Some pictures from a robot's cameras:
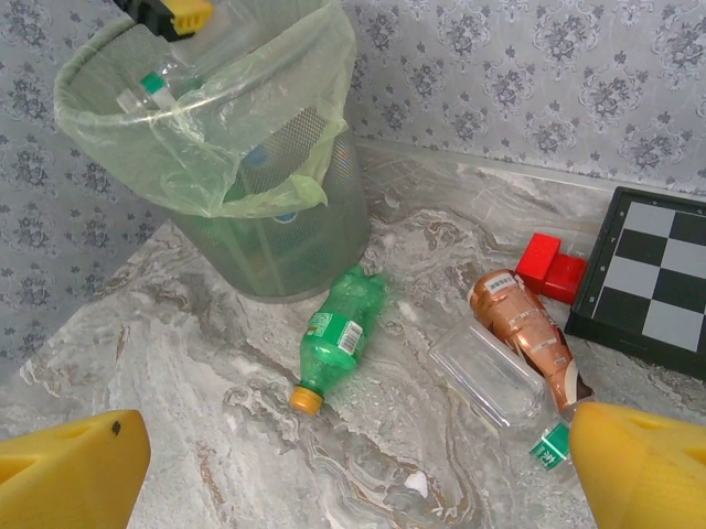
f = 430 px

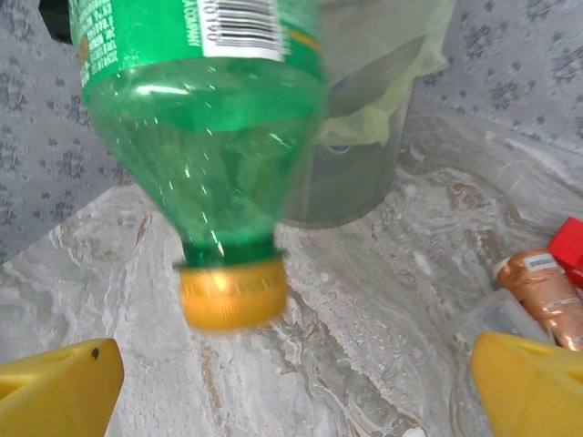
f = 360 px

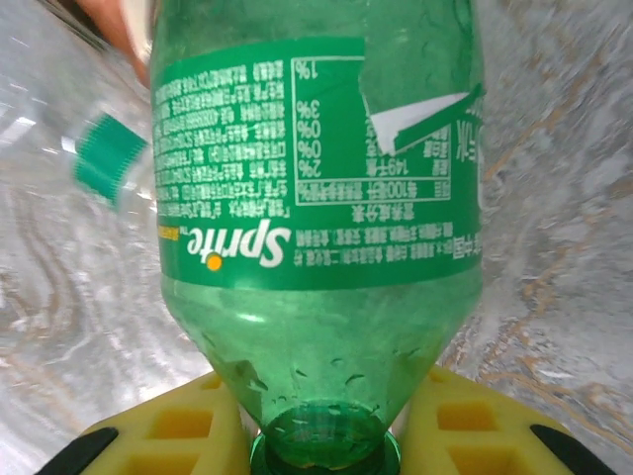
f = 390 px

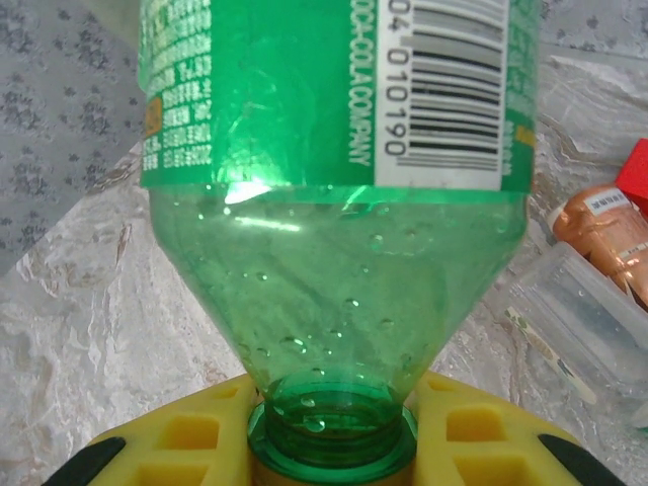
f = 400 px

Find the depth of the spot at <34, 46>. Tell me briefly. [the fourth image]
45.6 centimetres from the camera.
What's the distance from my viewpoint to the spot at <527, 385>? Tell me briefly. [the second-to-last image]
Somewhere near 13.6 centimetres.
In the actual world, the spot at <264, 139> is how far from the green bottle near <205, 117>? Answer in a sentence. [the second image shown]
My estimate is 1.4 centimetres.
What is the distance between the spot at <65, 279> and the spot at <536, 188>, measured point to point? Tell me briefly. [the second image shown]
~62.3 centimetres
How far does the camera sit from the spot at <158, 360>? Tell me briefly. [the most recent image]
Depth: 37.1 centimetres.
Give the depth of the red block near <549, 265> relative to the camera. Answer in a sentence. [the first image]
The camera is 45.2 centimetres from the red block near <549, 265>.
